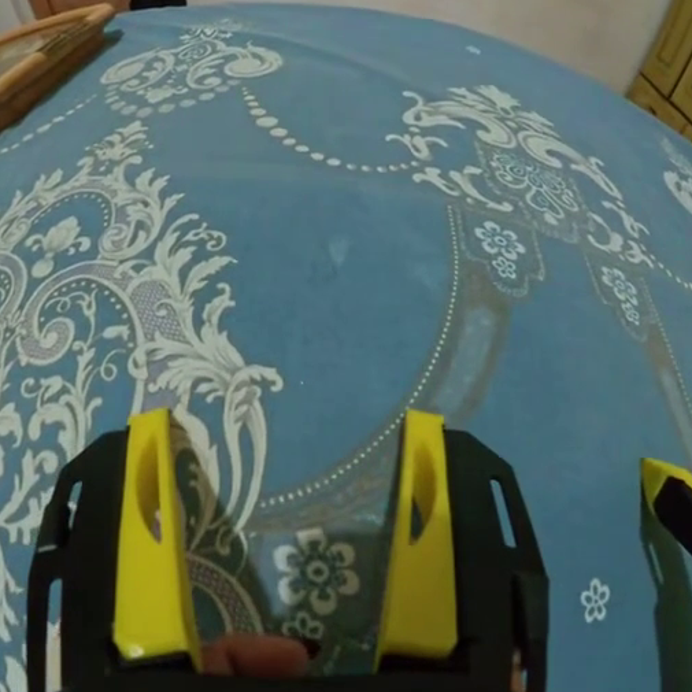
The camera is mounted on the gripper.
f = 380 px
- nearer of pixel column 604, row 313 and pixel column 543, row 372: Pixel column 543, row 372.
- pixel column 498, row 318 z distance from camera: 33.6 cm.
- line length pixel column 604, row 313 to pixel column 536, row 302: 9.0 cm.
- pixel column 584, row 435 → pixel column 543, row 372 length: 6.4 cm.
- line length pixel column 498, row 318 to pixel column 483, row 204: 15.9 cm.
- pixel column 483, row 204 camera range: 41.8 cm.
- pixel column 3, row 214 depth estimate: 35.2 cm.
